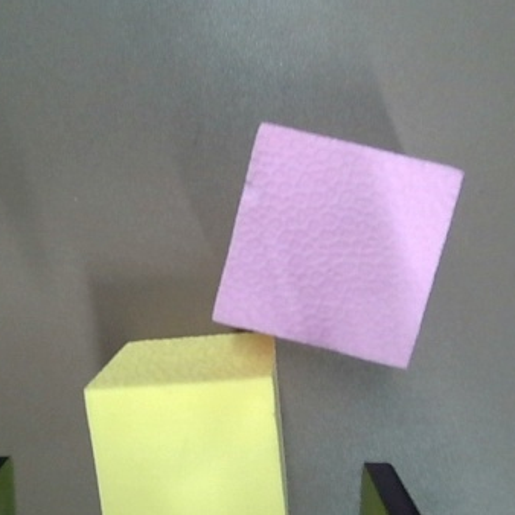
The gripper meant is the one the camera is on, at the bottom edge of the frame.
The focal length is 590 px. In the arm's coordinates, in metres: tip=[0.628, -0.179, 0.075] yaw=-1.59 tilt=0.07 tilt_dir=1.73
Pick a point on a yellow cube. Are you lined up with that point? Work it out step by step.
Yellow cube: pixel (182, 410)
Spot straight below the gripper: (197, 459)
Offset right in the image ≈ -0.004 m
Offset up in the image ≈ 0.016 m
Image right, in the arm's axes = (cos(yaw), sin(yaw)) = (cos(-1.59), sin(-1.59)) = (-0.019, -1.000)
Image up, in the arm's axes = (-sin(yaw), cos(yaw)) = (1.000, -0.019)
Move = offset right × image right + offset up × image up = -0.004 × (-0.019, -1.000) + 0.016 × (1.000, -0.019) = (0.016, 0.004) m
New position = tip + move = (0.628, -0.179) + (0.016, 0.004) = (0.644, -0.175) m
Distance to move = √(0.016² + 0.004²) = 0.016 m
Lined up (within 0.02 m)? 0.016 < 0.02, so yes
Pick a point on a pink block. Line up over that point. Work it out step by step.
Pink block: pixel (340, 224)
Spot straight below the gripper: (197, 459)
Offset right in the image ≈ 0.044 m
Offset up in the image ≈ 0.073 m
Image right, in the arm's axes = (cos(yaw), sin(yaw)) = (cos(-1.59), sin(-1.59)) = (-0.019, -1.000)
Image up, in the arm's axes = (-sin(yaw), cos(yaw)) = (1.000, -0.019)
Move = offset right × image right + offset up × image up = 0.044 × (-0.019, -1.000) + 0.073 × (1.000, -0.019) = (0.072, -0.045) m
New position = tip + move = (0.628, -0.179) + (0.072, -0.045) = (0.700, -0.224) m
Distance to move = √(0.072² + (-0.045)²) = 0.085 m
Already lined up (within 0.02 m)? 0.085 ≥ 0.02, so no
